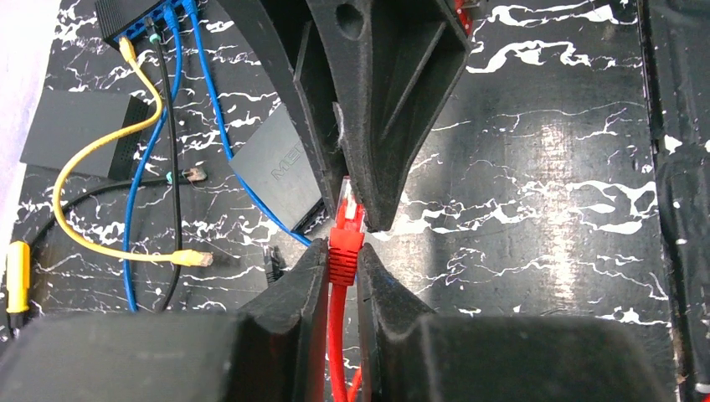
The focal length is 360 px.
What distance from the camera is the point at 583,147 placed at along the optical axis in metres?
0.283

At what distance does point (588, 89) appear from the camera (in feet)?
0.951

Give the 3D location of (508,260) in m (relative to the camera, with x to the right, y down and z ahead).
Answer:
(0.126, 0.044, 0.284)

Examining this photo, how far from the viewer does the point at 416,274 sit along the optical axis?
304 millimetres

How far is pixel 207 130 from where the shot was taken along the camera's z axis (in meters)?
0.401

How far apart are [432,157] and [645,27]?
0.641 feet

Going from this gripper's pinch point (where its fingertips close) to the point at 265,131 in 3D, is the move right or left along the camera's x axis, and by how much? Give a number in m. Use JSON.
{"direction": "left", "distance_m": 0.076}

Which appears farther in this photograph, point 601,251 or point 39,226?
point 39,226

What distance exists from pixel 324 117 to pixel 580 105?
0.257 meters

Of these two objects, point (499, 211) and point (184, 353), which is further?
point (499, 211)

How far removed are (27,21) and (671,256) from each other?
2.554 ft

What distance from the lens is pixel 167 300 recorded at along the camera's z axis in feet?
1.162

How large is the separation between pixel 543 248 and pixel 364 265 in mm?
221

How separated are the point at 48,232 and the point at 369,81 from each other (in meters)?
0.517

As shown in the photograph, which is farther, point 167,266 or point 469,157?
point 167,266

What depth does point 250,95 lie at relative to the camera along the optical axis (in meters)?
0.391

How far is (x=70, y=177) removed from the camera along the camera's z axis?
1.492 feet

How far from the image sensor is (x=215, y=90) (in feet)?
1.334

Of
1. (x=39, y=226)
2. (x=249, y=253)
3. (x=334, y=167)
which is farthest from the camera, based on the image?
(x=39, y=226)

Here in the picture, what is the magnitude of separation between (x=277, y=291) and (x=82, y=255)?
0.447 metres

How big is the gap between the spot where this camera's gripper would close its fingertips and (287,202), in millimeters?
183

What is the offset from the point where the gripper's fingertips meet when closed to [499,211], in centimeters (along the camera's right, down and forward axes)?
(12.5, -1.2, 14.4)

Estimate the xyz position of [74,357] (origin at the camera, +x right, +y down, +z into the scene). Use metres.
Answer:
(-0.024, 0.013, 0.031)

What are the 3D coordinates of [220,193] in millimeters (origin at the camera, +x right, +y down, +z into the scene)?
(-134, -12, 379)

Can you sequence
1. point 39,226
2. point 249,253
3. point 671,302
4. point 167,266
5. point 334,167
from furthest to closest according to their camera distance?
point 39,226 > point 167,266 > point 249,253 > point 671,302 > point 334,167

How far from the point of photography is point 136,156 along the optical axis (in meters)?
0.427

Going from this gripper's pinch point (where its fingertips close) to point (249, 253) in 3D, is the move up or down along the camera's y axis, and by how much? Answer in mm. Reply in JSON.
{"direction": "down", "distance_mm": 30}
